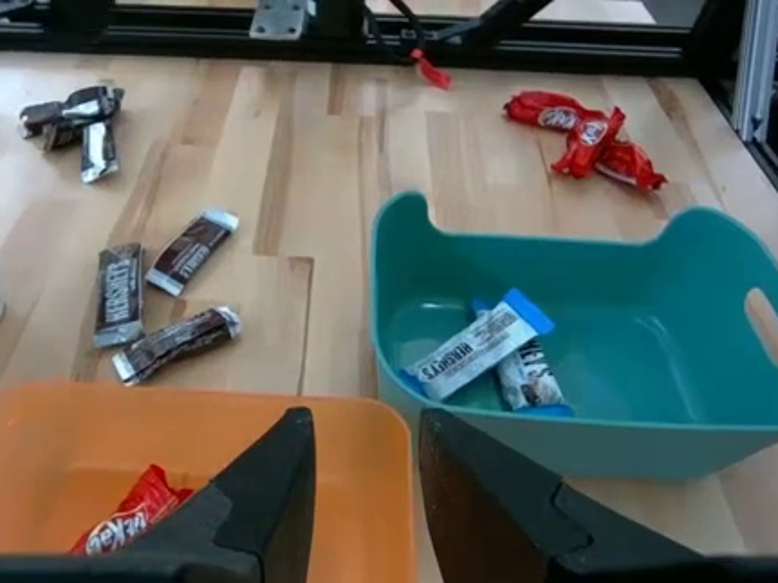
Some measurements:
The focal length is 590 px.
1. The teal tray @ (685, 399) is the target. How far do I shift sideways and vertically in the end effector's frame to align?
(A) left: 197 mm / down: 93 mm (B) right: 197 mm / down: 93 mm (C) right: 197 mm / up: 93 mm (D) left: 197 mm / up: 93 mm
(B)
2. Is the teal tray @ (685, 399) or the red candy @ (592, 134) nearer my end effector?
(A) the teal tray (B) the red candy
(A)
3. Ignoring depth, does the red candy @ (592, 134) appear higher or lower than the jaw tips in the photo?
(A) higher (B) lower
(A)
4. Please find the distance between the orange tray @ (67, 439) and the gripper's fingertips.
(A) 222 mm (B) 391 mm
(A)
